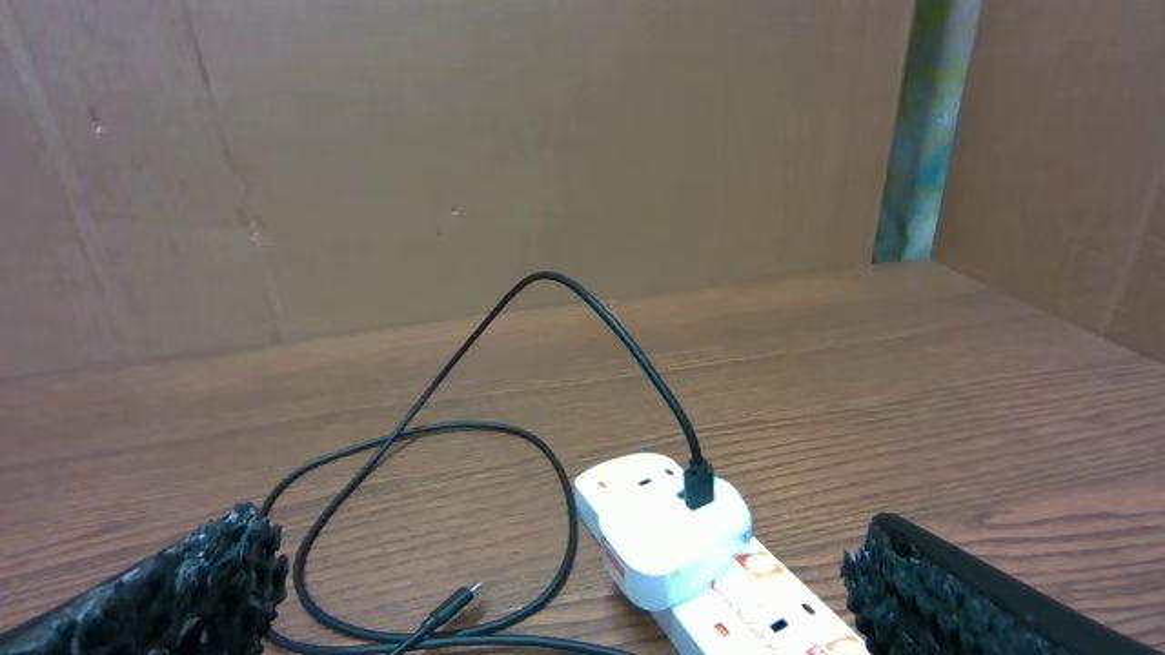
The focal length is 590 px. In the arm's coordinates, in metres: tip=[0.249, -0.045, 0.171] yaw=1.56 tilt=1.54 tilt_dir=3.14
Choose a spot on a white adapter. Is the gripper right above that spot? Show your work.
White adapter: at (668, 543)
Spot straight below the gripper: below the image
Error right in the image ≈ 0.032 m
Error up in the image ≈ 0.124 m
Image right, in the arm's axes = (cos(yaw), sin(yaw)) = (cos(1.56), sin(1.56)) = (0.011, 1.000)
Image up, in the arm's axes = (-sin(yaw), cos(yaw)) = (-1.000, 0.011)
Move = error right * image right + error up * image up = 0.032 * (0.011, 1.000) + 0.124 * (-1.000, 0.011) = (-0.124, 0.033) m
New position = tip + move = (0.249, -0.045) + (-0.124, 0.033) = (0.125, -0.012) m
Length of the move = sqrt((-0.124)^2 + 0.033^2) = 0.128 m
Lined up (within 0.02 m)? 0.128 >= 0.02, so no
